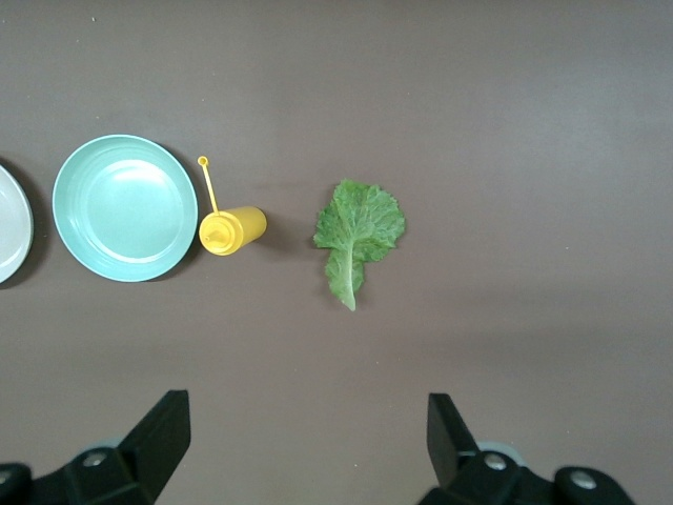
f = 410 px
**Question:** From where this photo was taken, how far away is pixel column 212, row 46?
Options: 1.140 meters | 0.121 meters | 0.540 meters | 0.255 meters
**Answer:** 0.540 meters

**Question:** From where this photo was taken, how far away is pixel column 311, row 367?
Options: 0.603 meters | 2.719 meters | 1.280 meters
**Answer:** 0.603 meters

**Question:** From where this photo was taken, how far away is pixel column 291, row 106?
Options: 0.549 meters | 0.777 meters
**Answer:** 0.549 meters

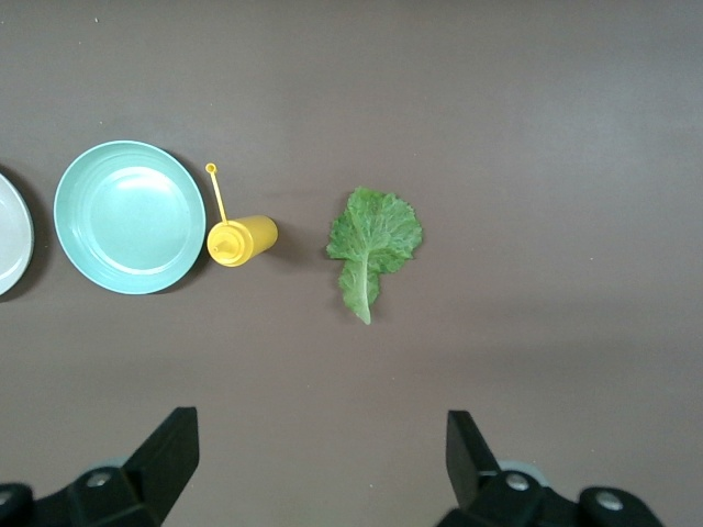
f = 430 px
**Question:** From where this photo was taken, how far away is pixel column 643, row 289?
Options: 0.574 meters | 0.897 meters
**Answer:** 0.574 meters

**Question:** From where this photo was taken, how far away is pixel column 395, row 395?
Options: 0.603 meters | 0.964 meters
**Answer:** 0.603 meters

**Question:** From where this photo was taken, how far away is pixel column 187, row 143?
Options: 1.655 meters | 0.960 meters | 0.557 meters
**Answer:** 0.557 meters

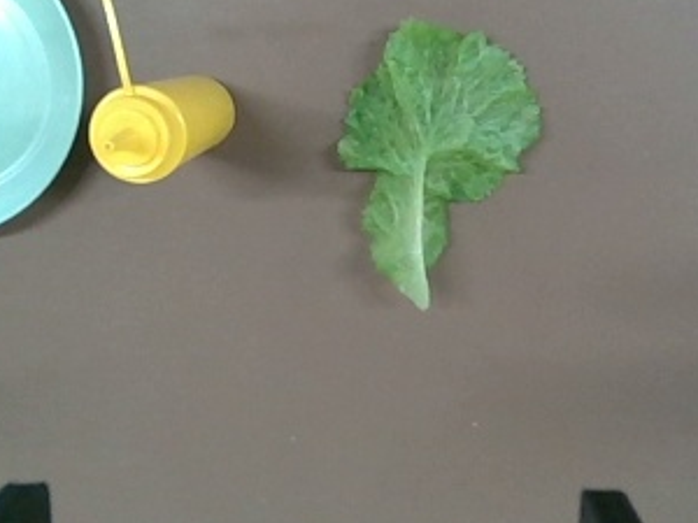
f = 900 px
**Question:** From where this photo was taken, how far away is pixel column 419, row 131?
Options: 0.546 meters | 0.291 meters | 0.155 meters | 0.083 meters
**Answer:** 0.546 meters

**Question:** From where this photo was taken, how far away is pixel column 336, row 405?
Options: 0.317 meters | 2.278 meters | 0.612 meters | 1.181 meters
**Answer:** 0.612 meters

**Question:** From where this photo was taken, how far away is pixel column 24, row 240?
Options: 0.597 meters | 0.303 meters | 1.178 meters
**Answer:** 0.597 meters

